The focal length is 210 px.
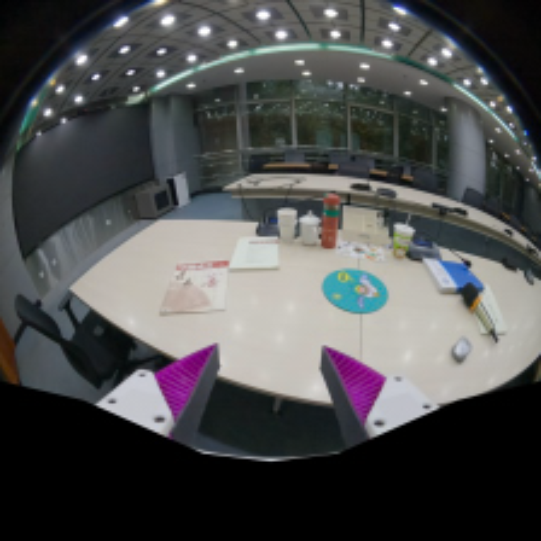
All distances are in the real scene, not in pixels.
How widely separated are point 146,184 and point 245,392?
4.666m

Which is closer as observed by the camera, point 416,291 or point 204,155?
point 416,291

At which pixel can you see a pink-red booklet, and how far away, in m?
(196,291), 0.671 m

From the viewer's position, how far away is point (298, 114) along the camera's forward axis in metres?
4.132

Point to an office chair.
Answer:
(61, 339)

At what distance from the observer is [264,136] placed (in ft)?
15.081

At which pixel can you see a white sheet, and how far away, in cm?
[257, 252], 85.0 cm

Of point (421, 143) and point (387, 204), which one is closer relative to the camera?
point (387, 204)

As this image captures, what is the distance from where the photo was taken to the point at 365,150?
4350 mm

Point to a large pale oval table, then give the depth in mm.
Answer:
[266, 327], 538 mm

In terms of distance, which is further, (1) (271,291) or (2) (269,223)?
(2) (269,223)

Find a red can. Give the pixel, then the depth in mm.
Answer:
(332, 223), 810 mm

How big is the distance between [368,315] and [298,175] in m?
2.451

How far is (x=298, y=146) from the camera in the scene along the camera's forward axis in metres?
4.605

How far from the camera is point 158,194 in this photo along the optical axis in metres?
3.660

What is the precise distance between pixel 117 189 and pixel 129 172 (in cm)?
47.2

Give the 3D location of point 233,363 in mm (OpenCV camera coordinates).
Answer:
(-87, 215, 448)

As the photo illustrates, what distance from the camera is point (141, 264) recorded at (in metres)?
0.847

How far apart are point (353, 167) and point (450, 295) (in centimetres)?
253.7

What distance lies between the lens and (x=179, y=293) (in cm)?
66.2

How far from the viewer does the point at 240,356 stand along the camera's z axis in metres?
0.464

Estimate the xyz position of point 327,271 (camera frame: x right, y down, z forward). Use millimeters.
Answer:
(199, 7, 730)

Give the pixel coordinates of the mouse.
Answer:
[460, 348]
